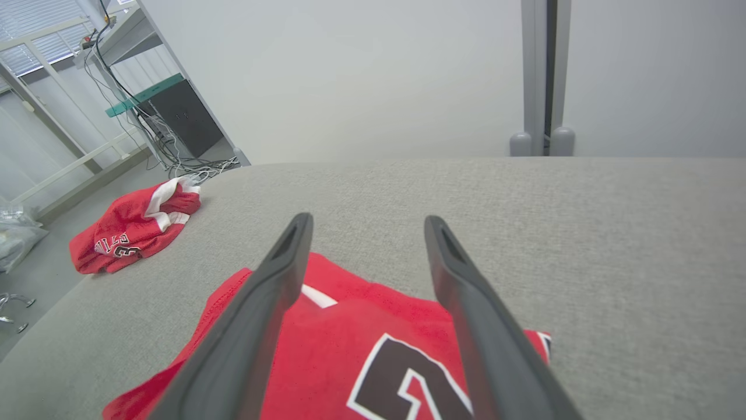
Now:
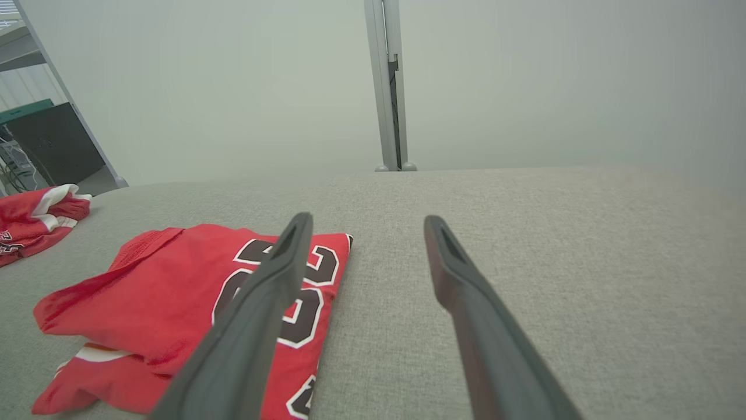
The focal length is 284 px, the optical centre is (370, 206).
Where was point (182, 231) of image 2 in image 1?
hidden
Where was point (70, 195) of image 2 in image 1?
[179, 189]
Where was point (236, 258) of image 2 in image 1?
[355, 397]
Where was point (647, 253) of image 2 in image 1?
out of view
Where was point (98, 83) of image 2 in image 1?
[206, 57]
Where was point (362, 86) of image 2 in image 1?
[503, 21]
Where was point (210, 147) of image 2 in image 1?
[312, 117]
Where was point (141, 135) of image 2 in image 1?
[249, 107]
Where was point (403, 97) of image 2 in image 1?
[567, 31]
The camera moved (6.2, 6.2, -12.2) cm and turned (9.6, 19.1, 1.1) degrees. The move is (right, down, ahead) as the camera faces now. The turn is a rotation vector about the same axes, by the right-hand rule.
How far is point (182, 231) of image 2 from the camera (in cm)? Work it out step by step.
Match in image 1: hidden, so can't triangulate
Depth by eye ≈ 28.7 cm
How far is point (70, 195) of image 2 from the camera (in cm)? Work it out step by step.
Match in image 1: (179, 189)
Lens distortion: too large to triangulate
Depth by eye ≈ 42.8 cm
